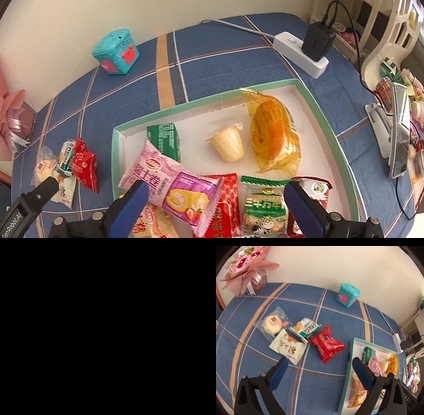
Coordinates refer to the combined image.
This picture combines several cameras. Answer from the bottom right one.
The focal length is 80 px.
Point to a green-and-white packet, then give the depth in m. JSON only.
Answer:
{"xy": [305, 328], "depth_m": 0.211}

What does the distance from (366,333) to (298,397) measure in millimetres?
310

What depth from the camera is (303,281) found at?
343mm

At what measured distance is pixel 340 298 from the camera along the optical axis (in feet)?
0.999

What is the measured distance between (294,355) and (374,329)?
0.331 meters

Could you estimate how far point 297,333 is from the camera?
0.198 meters

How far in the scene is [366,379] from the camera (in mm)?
66

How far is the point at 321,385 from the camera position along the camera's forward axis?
174 mm

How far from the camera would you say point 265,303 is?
257 mm

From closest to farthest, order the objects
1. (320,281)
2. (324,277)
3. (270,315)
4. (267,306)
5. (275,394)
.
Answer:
(275,394) < (270,315) < (267,306) < (324,277) < (320,281)

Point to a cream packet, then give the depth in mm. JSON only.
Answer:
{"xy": [289, 346], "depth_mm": 186}

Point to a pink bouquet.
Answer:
[246,265]

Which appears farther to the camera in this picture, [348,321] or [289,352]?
[348,321]

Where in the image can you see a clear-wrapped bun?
(272, 323)

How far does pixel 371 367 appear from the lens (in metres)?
0.157

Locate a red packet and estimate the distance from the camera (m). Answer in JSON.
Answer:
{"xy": [326, 344], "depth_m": 0.183}

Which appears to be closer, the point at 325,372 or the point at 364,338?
the point at 325,372

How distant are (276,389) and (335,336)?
226mm

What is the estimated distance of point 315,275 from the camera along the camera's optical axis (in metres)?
0.311

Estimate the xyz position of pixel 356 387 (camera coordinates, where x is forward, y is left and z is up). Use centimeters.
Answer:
(14.9, -9.0, -12.7)

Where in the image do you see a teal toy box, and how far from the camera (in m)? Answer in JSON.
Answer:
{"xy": [347, 295], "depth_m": 0.271}

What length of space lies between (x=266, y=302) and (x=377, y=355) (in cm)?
48.9

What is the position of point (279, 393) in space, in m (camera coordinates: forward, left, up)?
(0.143, 0.099, -0.145)
